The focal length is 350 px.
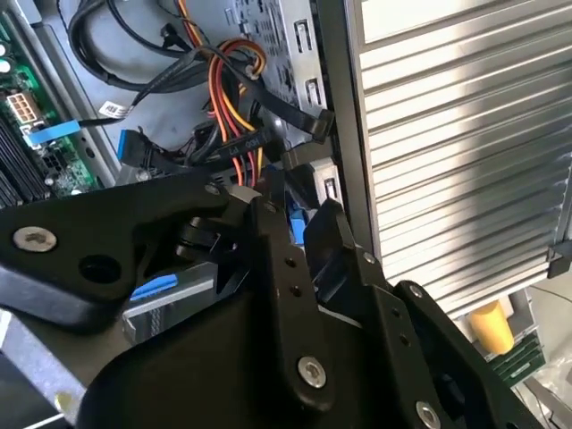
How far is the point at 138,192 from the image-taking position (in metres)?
0.092

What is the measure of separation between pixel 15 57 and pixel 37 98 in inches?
1.09

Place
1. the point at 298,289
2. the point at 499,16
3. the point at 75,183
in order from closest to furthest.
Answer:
the point at 298,289, the point at 75,183, the point at 499,16

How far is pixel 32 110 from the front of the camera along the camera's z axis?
248 millimetres

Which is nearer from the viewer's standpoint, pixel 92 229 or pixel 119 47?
pixel 92 229

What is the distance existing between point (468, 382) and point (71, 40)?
0.306m

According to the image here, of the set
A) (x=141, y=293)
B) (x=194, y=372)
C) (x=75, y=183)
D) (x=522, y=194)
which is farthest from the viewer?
(x=522, y=194)

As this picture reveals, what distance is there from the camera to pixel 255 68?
21.9 centimetres

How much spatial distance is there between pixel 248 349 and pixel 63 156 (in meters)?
0.273

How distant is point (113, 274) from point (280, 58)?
16.9 cm

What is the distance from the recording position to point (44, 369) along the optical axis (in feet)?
0.200

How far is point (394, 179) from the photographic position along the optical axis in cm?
39.6

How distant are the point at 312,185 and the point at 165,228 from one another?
98mm

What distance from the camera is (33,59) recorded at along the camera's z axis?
0.815ft

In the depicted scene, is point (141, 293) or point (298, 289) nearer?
point (298, 289)

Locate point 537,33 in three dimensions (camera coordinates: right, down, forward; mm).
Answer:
(263, -189, 365)

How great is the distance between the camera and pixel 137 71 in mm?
277

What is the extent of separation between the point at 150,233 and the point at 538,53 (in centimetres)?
45.6

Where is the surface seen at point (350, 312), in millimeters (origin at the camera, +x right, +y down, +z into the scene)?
(19, 28, 101)

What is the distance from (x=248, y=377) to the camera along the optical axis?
67 millimetres

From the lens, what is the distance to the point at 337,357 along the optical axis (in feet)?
0.256

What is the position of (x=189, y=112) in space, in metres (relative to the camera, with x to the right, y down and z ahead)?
(-0.081, -0.087, 0.301)

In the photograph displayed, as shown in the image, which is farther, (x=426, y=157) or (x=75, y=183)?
(x=426, y=157)
